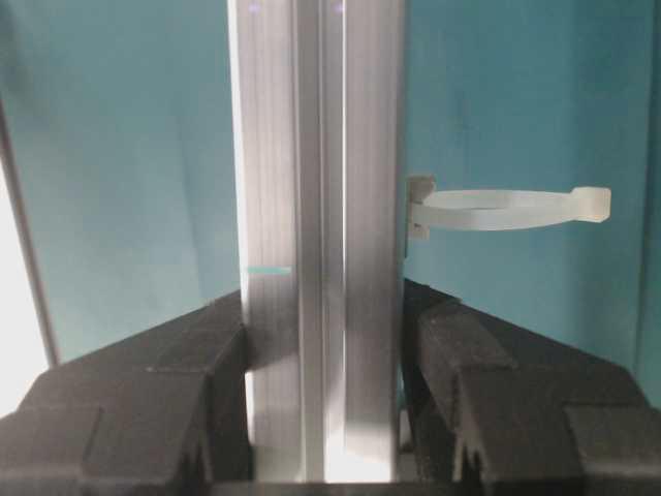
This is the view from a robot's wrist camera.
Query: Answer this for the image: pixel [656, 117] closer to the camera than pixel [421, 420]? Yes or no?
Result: No.
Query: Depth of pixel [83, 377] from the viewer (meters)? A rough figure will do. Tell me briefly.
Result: About 0.09 m.
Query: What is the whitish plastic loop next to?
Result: a silver metal bar
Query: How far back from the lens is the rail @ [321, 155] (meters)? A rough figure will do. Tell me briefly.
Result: 0.11 m from the camera.
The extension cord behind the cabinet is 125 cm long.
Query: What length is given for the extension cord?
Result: 125 cm
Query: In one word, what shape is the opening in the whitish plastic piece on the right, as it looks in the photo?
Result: oval
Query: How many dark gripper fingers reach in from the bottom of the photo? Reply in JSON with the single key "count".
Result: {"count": 2}
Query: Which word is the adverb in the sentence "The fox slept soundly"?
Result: soundly
